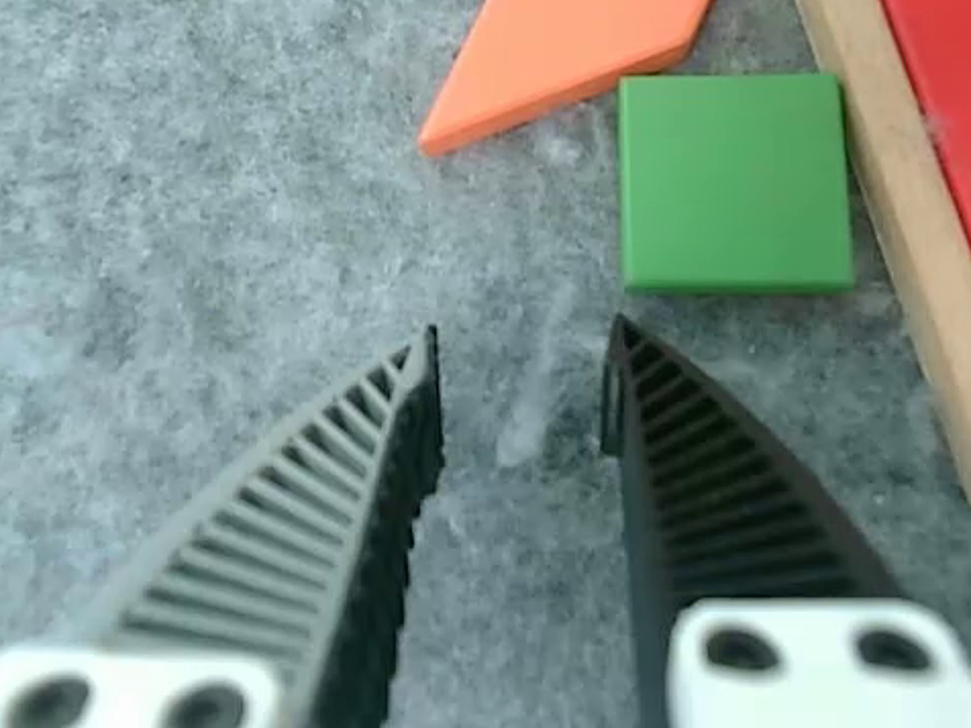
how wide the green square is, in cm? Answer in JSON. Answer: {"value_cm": 3.6}
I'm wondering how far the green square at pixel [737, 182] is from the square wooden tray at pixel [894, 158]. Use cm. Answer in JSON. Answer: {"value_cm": 2.6}
